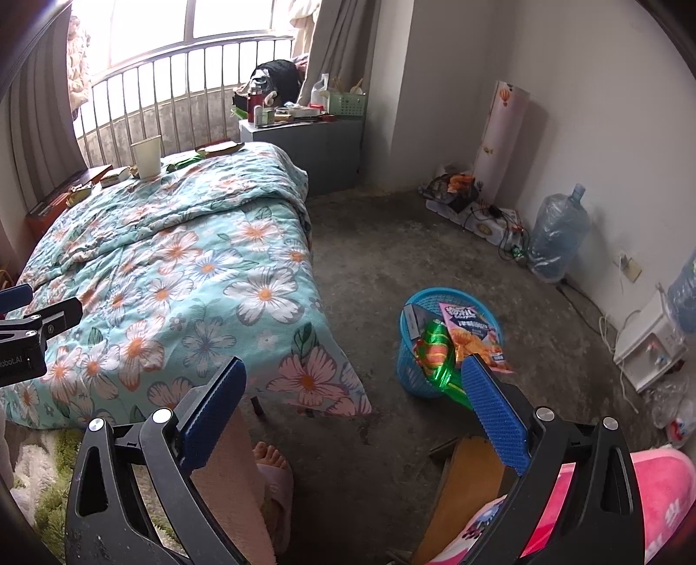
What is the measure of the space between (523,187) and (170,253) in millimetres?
1584

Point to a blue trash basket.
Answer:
(413, 374)

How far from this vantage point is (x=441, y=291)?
658 millimetres

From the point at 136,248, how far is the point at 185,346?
7.93 inches

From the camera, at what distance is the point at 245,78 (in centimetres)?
160.7

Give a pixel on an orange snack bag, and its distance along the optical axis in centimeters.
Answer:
(472,335), 53.5 centimeters

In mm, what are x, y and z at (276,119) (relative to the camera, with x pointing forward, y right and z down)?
(1037, -376, -783)

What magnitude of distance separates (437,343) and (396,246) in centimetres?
66.7

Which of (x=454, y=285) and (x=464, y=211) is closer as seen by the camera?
(x=454, y=285)

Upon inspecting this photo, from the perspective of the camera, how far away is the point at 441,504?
12.88 inches

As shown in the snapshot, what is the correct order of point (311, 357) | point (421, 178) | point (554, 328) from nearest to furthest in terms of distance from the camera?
point (311, 357)
point (554, 328)
point (421, 178)

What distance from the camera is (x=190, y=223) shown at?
30.8cm

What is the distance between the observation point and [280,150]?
1.898 feet

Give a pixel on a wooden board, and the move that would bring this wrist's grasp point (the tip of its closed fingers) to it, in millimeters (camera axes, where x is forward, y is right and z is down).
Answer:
(461, 491), offset (212, 185, 326)

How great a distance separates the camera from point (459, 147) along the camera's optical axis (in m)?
1.43

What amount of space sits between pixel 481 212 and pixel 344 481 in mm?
1285

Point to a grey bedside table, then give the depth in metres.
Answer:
[304,139], 1.093 metres

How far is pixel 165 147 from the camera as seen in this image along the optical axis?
5.392 ft

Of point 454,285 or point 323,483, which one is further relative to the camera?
point 454,285

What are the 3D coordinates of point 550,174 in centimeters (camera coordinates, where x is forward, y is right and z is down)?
(103.7, 102.1, -58.7)

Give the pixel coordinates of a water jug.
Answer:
(557, 235)

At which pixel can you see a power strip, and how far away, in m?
[494, 211], 1.234 m

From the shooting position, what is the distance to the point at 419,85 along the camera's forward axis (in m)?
1.03
